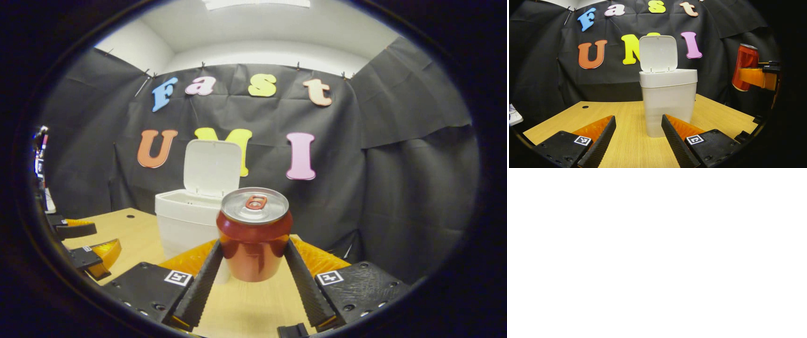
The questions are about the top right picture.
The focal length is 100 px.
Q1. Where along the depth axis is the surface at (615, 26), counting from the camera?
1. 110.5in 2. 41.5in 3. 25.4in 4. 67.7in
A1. 3

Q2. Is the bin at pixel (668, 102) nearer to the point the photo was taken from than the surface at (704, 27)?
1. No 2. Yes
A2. 2

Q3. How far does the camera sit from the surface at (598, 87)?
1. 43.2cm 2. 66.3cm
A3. 2

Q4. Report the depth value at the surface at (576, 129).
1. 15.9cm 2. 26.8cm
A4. 2

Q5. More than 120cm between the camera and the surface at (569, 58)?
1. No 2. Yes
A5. 1

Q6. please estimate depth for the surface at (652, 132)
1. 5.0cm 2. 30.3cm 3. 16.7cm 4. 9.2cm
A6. 2

